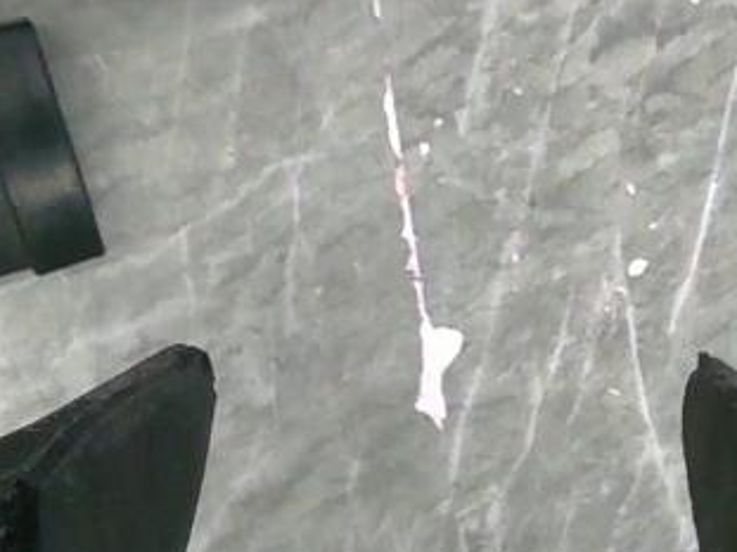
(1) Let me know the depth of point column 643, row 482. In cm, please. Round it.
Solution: 38 cm
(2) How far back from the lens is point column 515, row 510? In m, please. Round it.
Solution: 0.36 m
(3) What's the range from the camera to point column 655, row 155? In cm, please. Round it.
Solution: 34 cm
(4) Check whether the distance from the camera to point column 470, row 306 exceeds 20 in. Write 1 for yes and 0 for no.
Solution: 0
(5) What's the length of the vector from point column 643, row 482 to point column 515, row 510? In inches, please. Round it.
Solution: 2 in
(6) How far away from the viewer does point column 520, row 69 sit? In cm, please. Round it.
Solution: 31 cm
